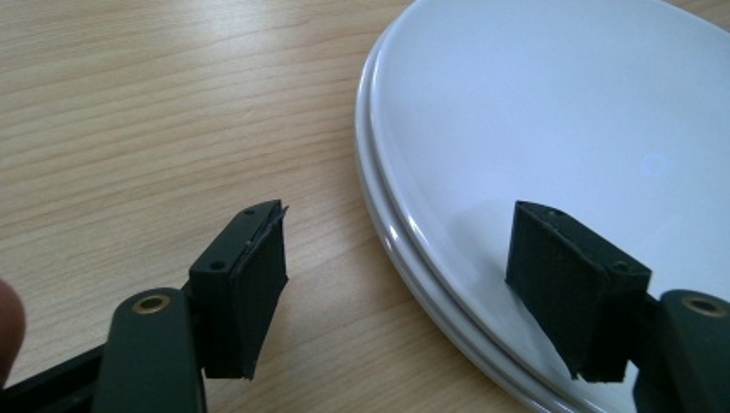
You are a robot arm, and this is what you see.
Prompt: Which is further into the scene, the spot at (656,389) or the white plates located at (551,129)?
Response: The white plates located at (551,129), by depth.

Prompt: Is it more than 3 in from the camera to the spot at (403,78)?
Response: yes

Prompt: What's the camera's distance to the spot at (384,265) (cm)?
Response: Somewhere near 12.4 cm.

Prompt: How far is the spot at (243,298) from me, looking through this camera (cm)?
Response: Its depth is about 6.8 cm.

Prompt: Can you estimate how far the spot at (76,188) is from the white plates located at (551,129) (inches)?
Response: Roughly 6.9 in.

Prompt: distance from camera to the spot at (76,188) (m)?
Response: Estimated at 0.121 m.

